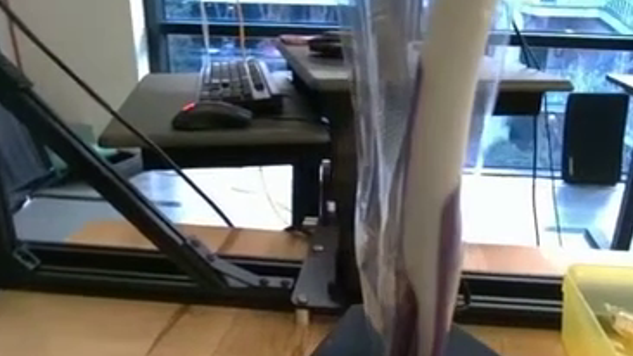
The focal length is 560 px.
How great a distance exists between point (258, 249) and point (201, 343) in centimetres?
17.9

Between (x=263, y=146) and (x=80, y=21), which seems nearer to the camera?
(x=263, y=146)

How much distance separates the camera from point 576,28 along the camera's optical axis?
3.28 metres

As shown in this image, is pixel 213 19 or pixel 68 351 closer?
pixel 68 351

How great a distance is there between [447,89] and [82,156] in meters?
0.49

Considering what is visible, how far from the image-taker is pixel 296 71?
1.11m

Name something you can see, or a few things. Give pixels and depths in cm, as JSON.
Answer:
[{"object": "handle", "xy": [410, 324], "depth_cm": 7.5}, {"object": "toothbrush", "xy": [428, 177], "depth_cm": 7.0}]

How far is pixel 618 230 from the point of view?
7.965ft

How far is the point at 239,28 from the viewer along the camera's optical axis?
11.499 ft

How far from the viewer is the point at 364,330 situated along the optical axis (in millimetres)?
88

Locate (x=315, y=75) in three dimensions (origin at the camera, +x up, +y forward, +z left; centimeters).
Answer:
(16.8, 94.3, 0.0)

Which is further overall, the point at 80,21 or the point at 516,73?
the point at 80,21

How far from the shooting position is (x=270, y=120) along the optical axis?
0.96 metres

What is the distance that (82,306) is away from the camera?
528 mm

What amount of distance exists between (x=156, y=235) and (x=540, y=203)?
2980 millimetres

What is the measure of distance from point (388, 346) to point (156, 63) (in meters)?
3.79

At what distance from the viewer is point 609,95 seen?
3.09m

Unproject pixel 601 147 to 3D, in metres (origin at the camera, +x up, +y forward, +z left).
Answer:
(0.173, 3.156, -1.635)
